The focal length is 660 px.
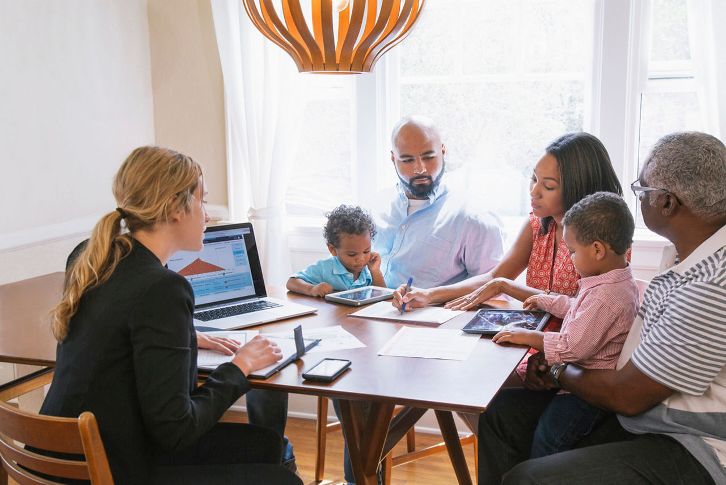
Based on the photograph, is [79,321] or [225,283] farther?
[225,283]

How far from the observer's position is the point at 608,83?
296cm

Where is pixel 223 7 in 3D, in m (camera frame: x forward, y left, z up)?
(3.26, 0.68, 1.15)

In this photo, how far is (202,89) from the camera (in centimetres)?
347

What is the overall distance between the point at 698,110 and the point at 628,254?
3.76 ft

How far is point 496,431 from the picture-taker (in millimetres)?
2041

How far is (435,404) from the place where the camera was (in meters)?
1.45

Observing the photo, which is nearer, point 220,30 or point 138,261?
point 138,261

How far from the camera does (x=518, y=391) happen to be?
7.06ft

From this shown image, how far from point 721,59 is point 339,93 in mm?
1751

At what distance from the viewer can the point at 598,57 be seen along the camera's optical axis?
298 centimetres

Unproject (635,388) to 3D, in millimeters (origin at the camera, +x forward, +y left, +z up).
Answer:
(1575, -647, -347)

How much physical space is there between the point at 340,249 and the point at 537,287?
0.75 m

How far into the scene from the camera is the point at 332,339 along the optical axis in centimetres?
192

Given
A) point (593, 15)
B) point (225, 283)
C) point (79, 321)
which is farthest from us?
point (593, 15)

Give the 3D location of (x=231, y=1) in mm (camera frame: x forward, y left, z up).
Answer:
(3254, 644, 1180)

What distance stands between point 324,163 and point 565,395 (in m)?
1.99

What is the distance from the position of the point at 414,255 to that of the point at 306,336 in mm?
928

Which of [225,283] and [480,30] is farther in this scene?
[480,30]

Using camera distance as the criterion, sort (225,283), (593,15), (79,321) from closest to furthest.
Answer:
(79,321), (225,283), (593,15)

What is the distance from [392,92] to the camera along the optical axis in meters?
3.37

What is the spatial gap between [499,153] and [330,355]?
1810mm

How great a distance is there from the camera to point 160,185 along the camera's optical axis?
5.08 ft
